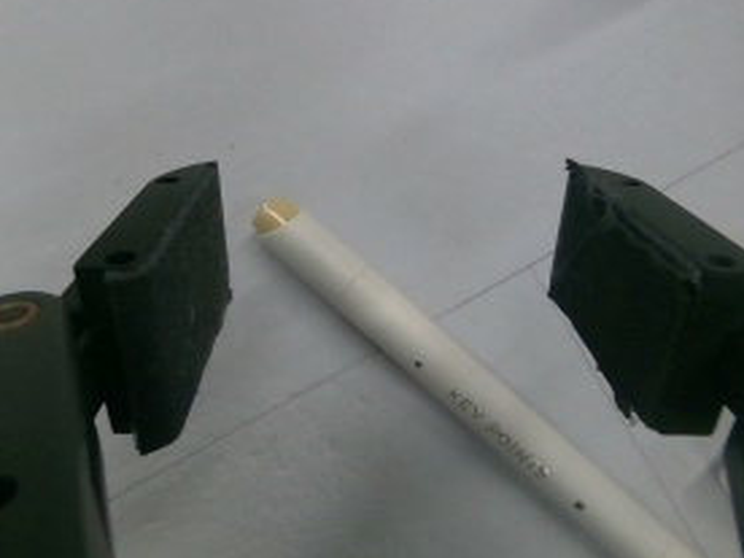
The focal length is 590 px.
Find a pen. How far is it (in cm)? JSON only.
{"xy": [429, 370], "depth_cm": 13.3}
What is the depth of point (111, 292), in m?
0.08
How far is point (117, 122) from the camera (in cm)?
14.9
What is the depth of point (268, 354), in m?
0.14
